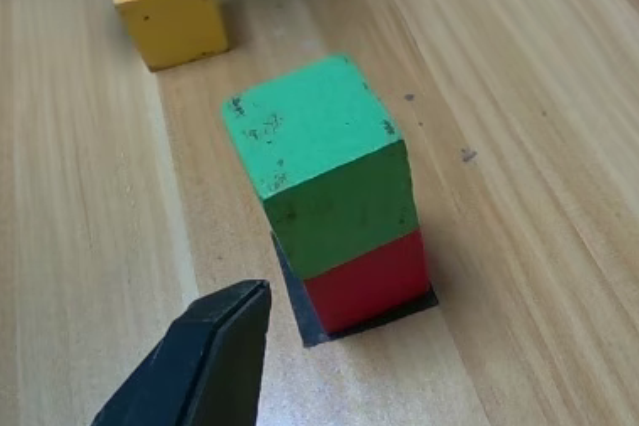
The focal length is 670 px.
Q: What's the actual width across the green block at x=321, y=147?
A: About 1.5 inches across.
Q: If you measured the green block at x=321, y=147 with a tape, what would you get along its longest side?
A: Estimated 2.1 inches.
